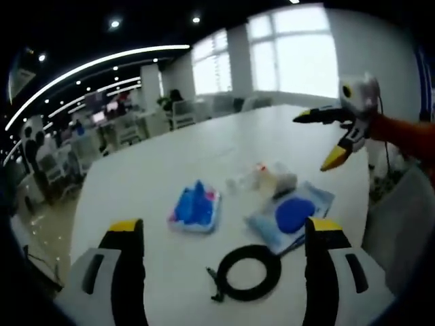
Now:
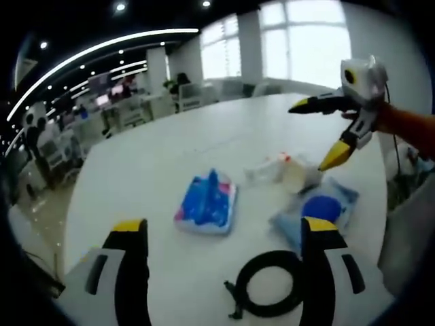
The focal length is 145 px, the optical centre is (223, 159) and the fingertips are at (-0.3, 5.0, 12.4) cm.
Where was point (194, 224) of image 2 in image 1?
[184, 224]
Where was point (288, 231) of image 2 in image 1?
[263, 229]
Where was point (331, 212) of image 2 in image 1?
[304, 212]
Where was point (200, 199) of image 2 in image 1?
[189, 205]
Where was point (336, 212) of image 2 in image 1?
[309, 212]
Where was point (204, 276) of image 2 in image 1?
[191, 266]
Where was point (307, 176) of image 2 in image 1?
[280, 183]
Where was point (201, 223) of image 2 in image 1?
[189, 224]
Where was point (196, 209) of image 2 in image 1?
[185, 213]
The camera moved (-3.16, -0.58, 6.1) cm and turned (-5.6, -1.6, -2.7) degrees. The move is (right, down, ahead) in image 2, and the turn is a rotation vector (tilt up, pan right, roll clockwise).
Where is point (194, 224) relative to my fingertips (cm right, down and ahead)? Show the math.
In image 1: (184, 224)
Lens distortion: small
With the camera's turn undone = (184, 224) rotated by (5.6, 1.6, 2.7) degrees = (187, 206)
Disparity in y = 206 - 224 = -18 px
Pixels from centre = 206 - 159 = 47 px
Depth = (focal length * move down - pixels from centre * move ahead) / disparity = (145 * (-0.58) - 47 * 6.1) / (-18) = (-84.1 - 286.7) / (-18) = -370.8 / (-18) = 20.6 cm
Right of the camera ≈ -4.5 cm
Down from the camera ≈ 10.1 cm
From the fingertips = (right, down, depth) - fingertips = (-4.5, 10.1, 20.6) - (-0.3, 5.0, 12.4) = (-4.2, 5.1, 8.2) cm
Would closing now pinch that exact spot? no
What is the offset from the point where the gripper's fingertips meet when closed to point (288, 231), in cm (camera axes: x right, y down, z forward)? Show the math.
In image 1: (263, 229)
Lens distortion: too large to triangulate
Estimated depth ≈ 19.7 cm
Right of the camera ≈ 10.5 cm
Down from the camera ≈ 11.6 cm
From the fingertips = (right, down, depth) - fingertips = (10.5, 11.6, 19.7) - (-0.3, 5.0, 12.4) = (10.8, 6.6, 7.3) cm
Would closing now pinch that exact spot? no
